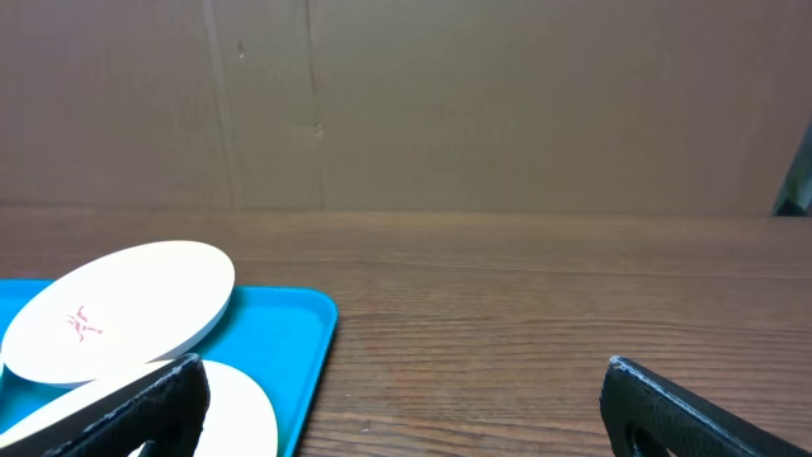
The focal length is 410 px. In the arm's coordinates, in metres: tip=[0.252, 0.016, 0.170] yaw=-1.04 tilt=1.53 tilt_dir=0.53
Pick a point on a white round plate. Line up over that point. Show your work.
White round plate: pixel (133, 306)
Spot straight below the gripper: below the picture
Gap right in the picture ≈ -0.269 m
Gap up in the picture ≈ 0.253 m
Picture right, in the arm's axes = (cos(yaw), sin(yaw)) = (cos(-1.04), sin(-1.04)) = (0.506, -0.862)
Picture up, in the arm's axes = (-sin(yaw), cos(yaw)) = (0.862, 0.506)
Move = gap right × picture right + gap up × picture up = -0.269 × (0.506, -0.862) + 0.253 × (0.862, 0.506) = (0.082, 0.360) m
Target = tip + move = (0.252, 0.016) + (0.082, 0.360) = (0.334, 0.376) m
Length of the move = √(0.082² + 0.360²) = 0.369 m
Lined up before the move (within 0.02 m)? 0.369 ≥ 0.02, so no
